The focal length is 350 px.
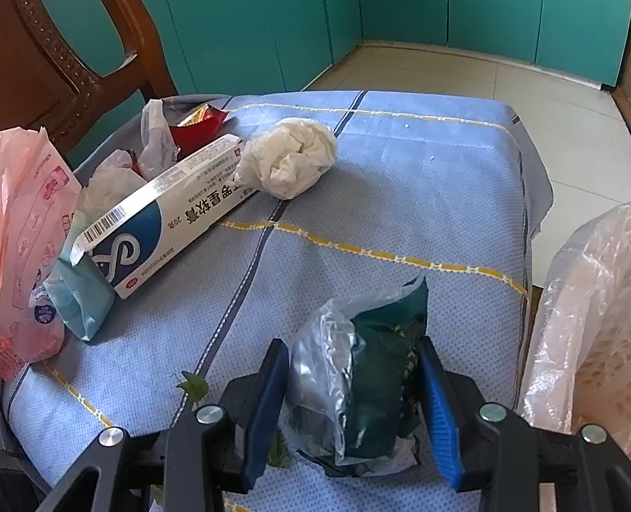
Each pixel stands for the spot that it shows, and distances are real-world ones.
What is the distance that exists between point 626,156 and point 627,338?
1.16 m

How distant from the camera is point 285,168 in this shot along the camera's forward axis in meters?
0.21

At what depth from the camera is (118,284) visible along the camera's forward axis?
0.20m

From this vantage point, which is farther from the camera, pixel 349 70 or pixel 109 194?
pixel 349 70

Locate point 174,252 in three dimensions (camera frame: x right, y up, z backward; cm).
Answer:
(-9.8, 0.2, -22.8)

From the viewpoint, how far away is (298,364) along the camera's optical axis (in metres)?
0.10

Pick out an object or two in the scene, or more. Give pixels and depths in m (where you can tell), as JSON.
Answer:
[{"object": "toothpaste box", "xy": [165, 214], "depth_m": 0.217}, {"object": "cloth-covered table", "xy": [415, 209], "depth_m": 0.216}, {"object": "clear-and-green wrapper", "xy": [364, 368]}]

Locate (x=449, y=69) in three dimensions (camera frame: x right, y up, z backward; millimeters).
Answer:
(560, 816, -1287)

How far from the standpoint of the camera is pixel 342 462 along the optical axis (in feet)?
0.28

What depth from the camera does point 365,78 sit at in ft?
4.28

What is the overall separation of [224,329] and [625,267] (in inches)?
8.15

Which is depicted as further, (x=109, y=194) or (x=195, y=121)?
(x=195, y=121)

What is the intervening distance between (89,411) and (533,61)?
6.017 ft

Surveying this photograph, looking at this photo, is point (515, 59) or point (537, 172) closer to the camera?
point (537, 172)

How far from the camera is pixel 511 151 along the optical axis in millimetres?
238

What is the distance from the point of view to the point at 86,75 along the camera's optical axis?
0.28 metres

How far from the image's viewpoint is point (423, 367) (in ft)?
0.31

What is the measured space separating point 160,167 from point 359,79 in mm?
1260
